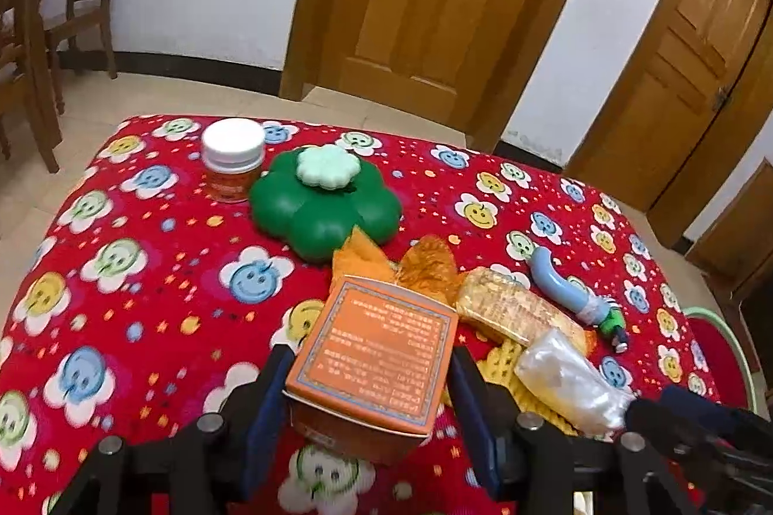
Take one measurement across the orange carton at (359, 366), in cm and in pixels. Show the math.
Real size: about 4.4 cm
Opposite edges: (300, 351), (442, 389)
Size in pixels = sqrt((442 - 300)^2 + (389 - 351)^2) = 147 px
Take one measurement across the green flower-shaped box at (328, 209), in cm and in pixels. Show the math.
Real size: about 9.3 cm
Opposite edges: (250, 194), (398, 223)
Size in pixels = sqrt((398 - 250)^2 + (223 - 194)^2) = 151 px
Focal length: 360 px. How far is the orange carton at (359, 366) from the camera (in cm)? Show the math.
Distance = focal length * real size / size in pixels = 360 * 4.4 / 147 = 10.8 cm
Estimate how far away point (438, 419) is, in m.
0.161
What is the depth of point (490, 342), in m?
0.198
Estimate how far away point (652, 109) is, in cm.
132.9
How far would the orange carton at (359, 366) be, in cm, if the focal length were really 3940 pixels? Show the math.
Distance = focal length * real size / size in pixels = 3940 * 4.4 / 147 = 117.9 cm
